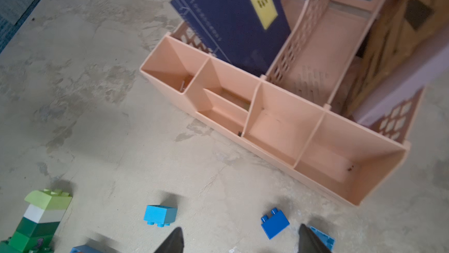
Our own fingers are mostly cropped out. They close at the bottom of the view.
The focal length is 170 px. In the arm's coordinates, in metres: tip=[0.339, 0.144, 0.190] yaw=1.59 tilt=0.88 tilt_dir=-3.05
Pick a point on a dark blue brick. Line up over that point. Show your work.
Dark blue brick: pixel (274, 224)
Where the gripper would land: (253, 232)
Gap right in the image ≈ 0.028 m
Gap up in the image ≈ 0.009 m
Image right, in the arm's axes = (cos(yaw), sin(yaw)) = (cos(1.59), sin(1.59)) = (-0.019, 1.000)
Image up, in the arm's axes = (-sin(yaw), cos(yaw)) = (-1.000, -0.019)
Move = gap right × image right + gap up × image up = 0.028 × (-0.019, 1.000) + 0.009 × (-1.000, -0.019) = (-0.010, 0.028) m
Target = tip + move = (0.339, 0.144) + (-0.010, 0.028) = (0.329, 0.172) m
Distance to move = √((-0.010)² + 0.028²) = 0.030 m
Already lined up (within 0.02 m)? 0.030 ≥ 0.02, so no
